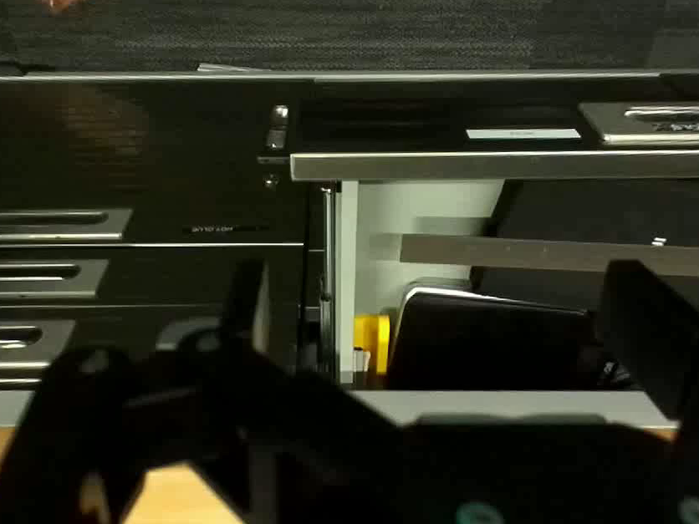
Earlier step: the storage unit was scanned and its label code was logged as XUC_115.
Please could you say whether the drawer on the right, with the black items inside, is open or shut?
It is open.

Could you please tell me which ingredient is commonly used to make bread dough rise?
Yeast

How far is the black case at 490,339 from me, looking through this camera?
20.1 inches.

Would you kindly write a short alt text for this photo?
A gripper's view of dark drawers with metal handles, with some black items stored inside one of them.

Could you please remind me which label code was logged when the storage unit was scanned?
The label code logged for the storage unit was XUC_115.

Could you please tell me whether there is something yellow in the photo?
Yes, there is a small yellow object near the middle of the photo.

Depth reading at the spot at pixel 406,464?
3.0 inches.

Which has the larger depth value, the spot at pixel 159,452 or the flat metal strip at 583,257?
The flat metal strip at 583,257.

